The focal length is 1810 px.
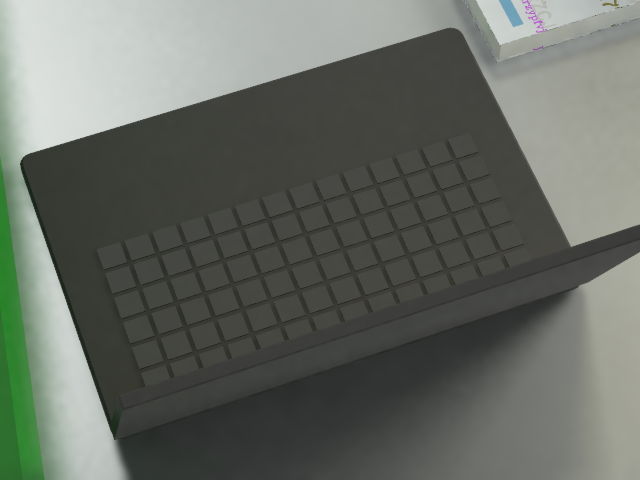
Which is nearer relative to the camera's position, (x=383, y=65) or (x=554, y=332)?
(x=554, y=332)

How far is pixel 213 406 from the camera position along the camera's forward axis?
112.1 centimetres

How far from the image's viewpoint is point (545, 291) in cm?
112.2

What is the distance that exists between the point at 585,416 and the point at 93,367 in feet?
1.02

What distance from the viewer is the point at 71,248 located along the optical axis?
1179 mm

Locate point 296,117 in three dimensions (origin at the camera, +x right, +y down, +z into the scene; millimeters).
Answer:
(-16, -83, 1232)

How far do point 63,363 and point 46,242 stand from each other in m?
0.09

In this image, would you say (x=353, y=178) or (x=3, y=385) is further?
(x=353, y=178)

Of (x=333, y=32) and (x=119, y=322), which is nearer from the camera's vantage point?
(x=119, y=322)

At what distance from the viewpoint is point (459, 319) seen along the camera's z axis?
110.6cm

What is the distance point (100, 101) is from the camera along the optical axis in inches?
49.28

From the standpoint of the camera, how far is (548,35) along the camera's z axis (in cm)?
126.9

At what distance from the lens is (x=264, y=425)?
3.708 feet

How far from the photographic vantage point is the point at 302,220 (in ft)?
3.90

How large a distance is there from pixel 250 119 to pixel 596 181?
23.8cm

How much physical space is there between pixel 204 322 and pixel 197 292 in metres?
0.02

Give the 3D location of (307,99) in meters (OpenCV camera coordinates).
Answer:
(-0.009, -0.096, 1.240)
